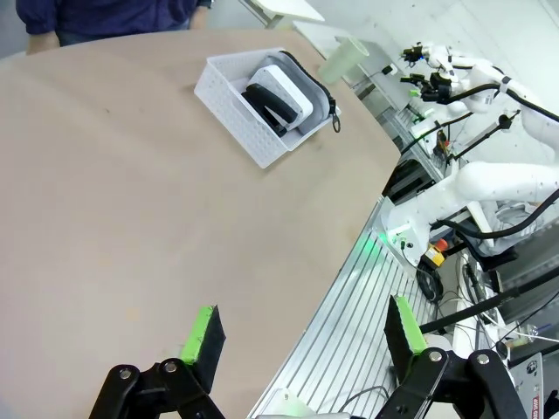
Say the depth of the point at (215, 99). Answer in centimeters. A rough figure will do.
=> approx. 51 cm
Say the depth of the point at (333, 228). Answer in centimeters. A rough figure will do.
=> approx. 60 cm
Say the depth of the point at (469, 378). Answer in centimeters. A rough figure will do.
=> approx. 9 cm
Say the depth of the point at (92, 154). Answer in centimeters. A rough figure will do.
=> approx. 35 cm
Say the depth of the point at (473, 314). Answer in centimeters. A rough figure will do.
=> approx. 57 cm
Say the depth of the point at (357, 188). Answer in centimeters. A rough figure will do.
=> approx. 74 cm
